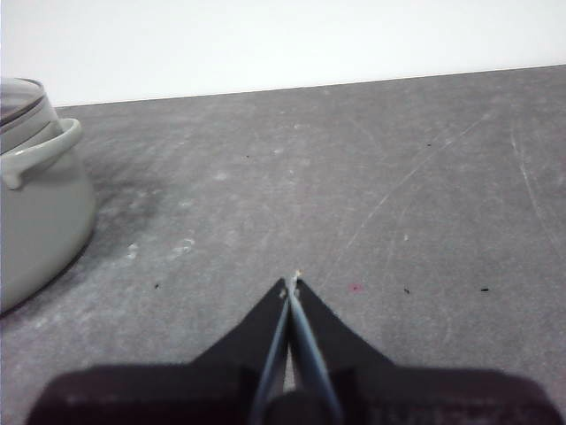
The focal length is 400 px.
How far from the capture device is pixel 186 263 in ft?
1.127

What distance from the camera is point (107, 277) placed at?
33.9 cm

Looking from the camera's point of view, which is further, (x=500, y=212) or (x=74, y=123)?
(x=500, y=212)

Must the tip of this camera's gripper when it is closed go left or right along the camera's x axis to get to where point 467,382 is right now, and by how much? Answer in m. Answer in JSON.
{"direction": "right", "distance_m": 0.025}

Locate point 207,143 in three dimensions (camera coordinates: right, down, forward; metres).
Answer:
(-0.117, -0.095, 0.565)

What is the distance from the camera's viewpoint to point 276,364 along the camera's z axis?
97 mm

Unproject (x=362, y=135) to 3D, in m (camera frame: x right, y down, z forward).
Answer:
(0.095, -0.100, 0.527)

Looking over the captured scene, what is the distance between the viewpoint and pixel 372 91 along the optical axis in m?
0.673

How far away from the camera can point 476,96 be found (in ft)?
1.953

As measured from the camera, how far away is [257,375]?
73 mm

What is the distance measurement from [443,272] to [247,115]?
1.439 ft

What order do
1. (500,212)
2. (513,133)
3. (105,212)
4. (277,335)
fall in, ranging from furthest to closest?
1. (513,133)
2. (105,212)
3. (500,212)
4. (277,335)

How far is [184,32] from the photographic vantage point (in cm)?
72.3

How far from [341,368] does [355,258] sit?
25.3 cm

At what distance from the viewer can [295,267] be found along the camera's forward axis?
323 millimetres

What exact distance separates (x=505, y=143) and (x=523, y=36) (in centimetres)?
32.9

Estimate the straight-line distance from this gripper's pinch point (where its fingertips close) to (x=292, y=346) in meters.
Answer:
0.022

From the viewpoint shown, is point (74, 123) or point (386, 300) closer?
point (386, 300)

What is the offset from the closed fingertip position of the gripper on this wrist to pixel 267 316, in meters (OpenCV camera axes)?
(-0.005, 0.000, -0.035)

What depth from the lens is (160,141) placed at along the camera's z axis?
592 mm

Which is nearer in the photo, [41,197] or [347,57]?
[41,197]

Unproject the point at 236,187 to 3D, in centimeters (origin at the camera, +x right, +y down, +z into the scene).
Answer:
(-6.0, -2.7, 44.8)

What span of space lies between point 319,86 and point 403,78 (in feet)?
0.496

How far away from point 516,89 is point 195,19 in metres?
0.542

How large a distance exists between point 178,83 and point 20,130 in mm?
522

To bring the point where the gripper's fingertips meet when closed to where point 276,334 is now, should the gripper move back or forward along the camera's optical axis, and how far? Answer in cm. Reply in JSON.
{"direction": "back", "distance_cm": 4.0}

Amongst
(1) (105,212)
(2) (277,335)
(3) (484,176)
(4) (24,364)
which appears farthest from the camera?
(1) (105,212)
